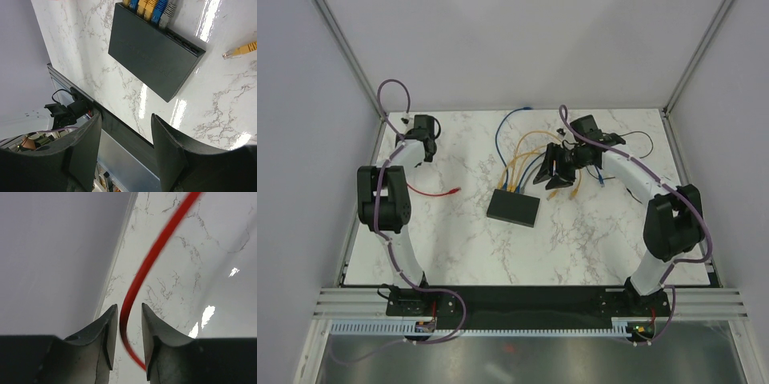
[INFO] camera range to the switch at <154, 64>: 253 mm
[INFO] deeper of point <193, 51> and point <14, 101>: point <14, 101>
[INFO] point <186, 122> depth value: 296 mm
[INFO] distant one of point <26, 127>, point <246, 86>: point <26, 127>
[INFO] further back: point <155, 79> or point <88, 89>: point <88, 89>
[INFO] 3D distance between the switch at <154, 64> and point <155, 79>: 28 mm
